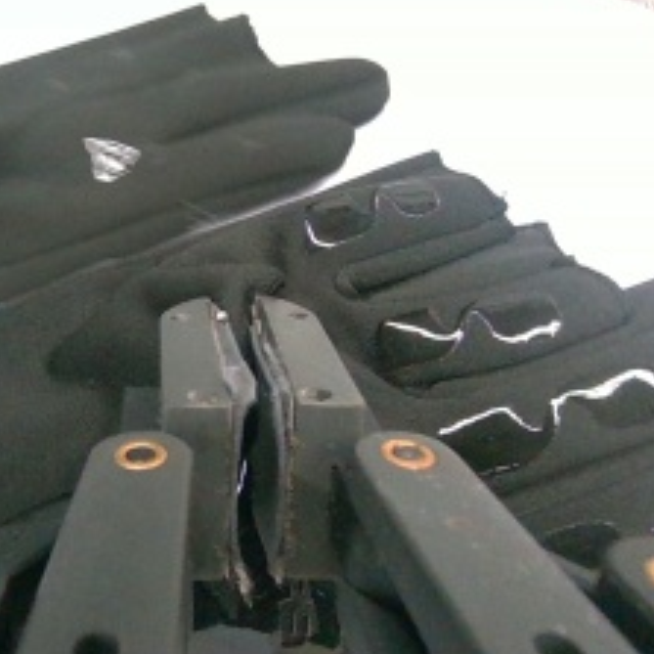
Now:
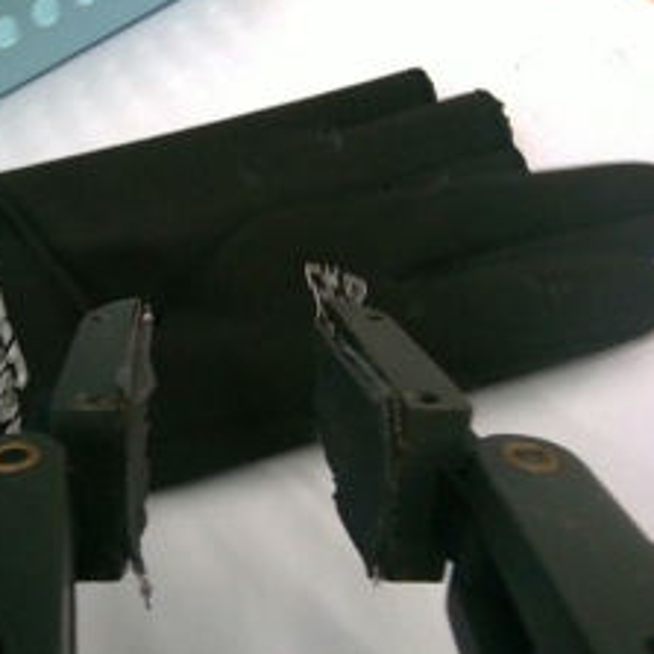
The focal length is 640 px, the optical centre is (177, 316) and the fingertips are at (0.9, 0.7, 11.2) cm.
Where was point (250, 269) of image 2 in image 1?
[51, 145]
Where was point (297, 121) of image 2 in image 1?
[104, 45]
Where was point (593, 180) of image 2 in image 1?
[311, 68]
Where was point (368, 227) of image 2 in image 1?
[139, 111]
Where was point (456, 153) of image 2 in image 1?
[217, 58]
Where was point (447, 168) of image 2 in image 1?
[208, 69]
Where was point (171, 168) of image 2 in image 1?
[2, 83]
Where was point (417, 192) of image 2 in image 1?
[179, 85]
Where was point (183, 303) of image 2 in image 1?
[2, 173]
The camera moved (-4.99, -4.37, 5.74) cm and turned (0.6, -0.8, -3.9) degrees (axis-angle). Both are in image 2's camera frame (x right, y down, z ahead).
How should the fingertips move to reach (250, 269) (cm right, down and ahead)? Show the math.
In image 1: (51, 145)
Lens distortion: small
With the camera's turn undone = (51, 145) rotated by (-0.6, 0.8, 3.9) degrees = (72, 145)
Shift in x = 72 - 250 = -178 px
Pixels from centre = 72 - 177 = -105 px
Depth = (focal length * move right - pixels from centre * move ahead) / shift = (640 * (-4.99) - (-105) * 5.74) / (-178) = (-3193.6 - (-602.7)) / (-178) = -2590.9 / (-178) = 14.6 cm
Right of the camera = (x - centre x) * depth / focal length = (250 - 177) * 14.6 / 640 = 1.7 cm
Down from the camera = (y - centre y) * depth / focal length = (269 - 316) * 14.6 / 640 = -1.1 cm
Offset = (right, down, depth) - fingertips = (1.7, -1.1, 14.6) - (0.9, 0.7, 11.2) = (0.8, -1.8, 3.4) cm
If I closed now, would that point be between the fingertips? no
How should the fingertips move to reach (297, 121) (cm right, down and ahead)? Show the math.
In image 1: (104, 45)
Lens distortion: small
With the camera's turn undone = (104, 45) rotated by (-0.6, 0.8, 3.9) degrees = (132, 49)
Shift in x = 132 - 297 = -165 px
Pixels from centre = 132 - 177 = -45 px
Depth = (focal length * move right - pixels from centre * move ahead) / shift = (640 * (-4.99) - (-45) * 5.74) / (-165) = (-3193.6 - (-258.3)) / (-165) = -2935.3 / (-165) = 17.8 cm
Right of the camera = (x - centre x) * depth / focal length = (297 - 177) * 17.8 / 640 = 3.3 cm
Down from the camera = (y - centre y) * depth / focal length = (121 - 316) * 17.8 / 640 = -5.4 cm
Offset = (right, down, depth) - fingertips = (3.3, -5.4, 17.8) - (0.9, 0.7, 11.2) = (2.4, -6.1, 6.6) cm
If I closed now, would that point be between the fingertips? no
